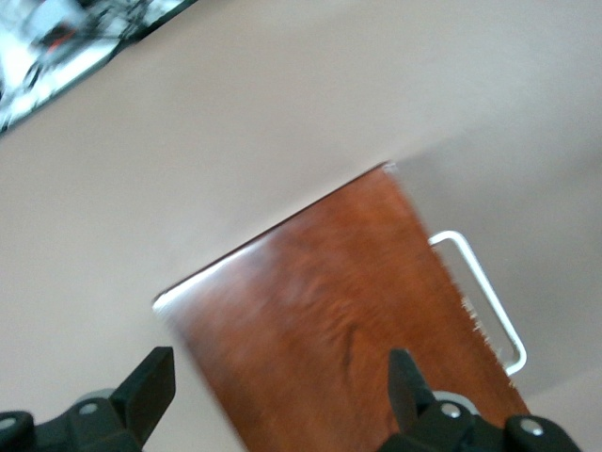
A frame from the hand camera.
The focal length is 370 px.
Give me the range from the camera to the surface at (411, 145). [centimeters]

Close to 52.2 cm.

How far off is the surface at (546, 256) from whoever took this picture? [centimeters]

51.3 cm, roughly.

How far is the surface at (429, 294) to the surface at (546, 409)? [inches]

The distance is about 15.0 in.

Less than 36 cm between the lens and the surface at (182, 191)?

No.

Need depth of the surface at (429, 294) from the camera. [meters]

About 0.324 m from the camera.

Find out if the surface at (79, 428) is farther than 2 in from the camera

Yes.

